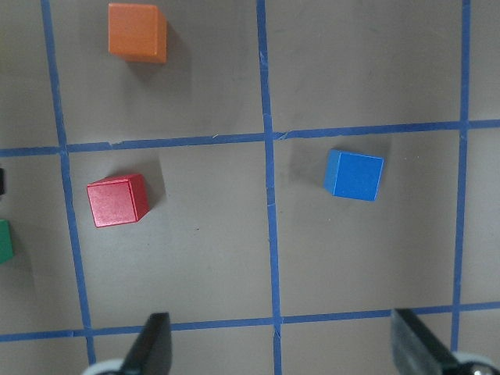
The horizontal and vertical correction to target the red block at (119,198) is 155 mm to the left and 20 mm up.
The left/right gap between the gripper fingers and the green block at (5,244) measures 308 mm to the left.
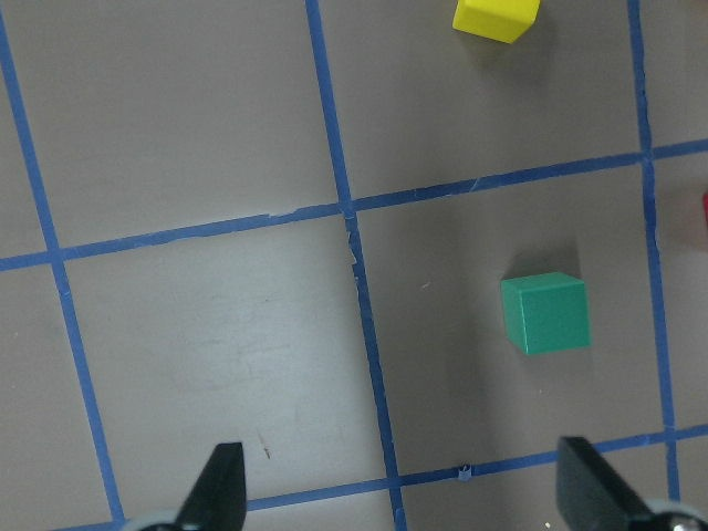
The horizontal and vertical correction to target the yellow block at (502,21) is 86 mm to the right and 204 mm up.
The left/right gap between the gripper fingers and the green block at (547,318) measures 122 mm to the right.
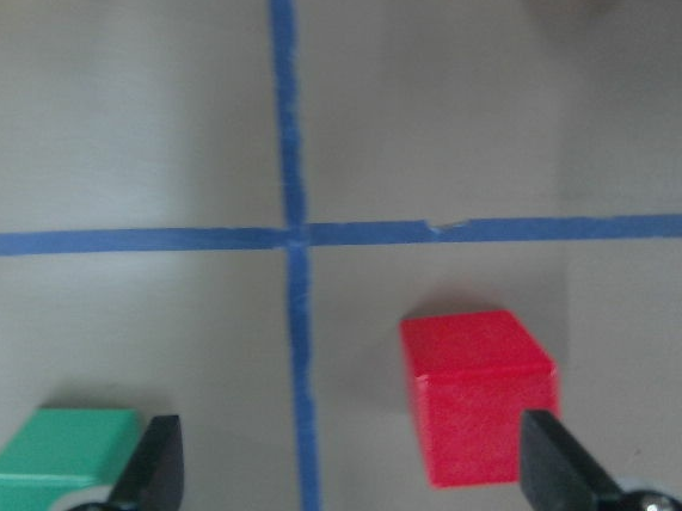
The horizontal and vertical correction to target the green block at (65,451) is 110 mm to the left and 42 mm down.
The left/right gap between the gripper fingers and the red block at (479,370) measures 50 mm to the right.
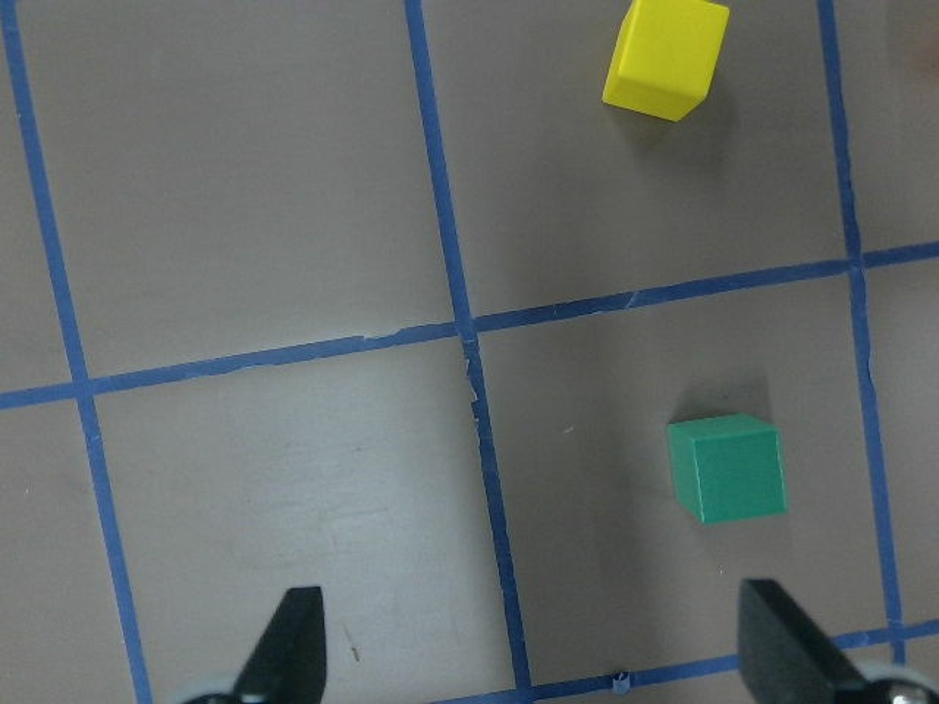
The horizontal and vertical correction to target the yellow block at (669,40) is 88 mm to the right and 199 mm up.
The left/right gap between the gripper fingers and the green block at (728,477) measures 124 mm to the right.
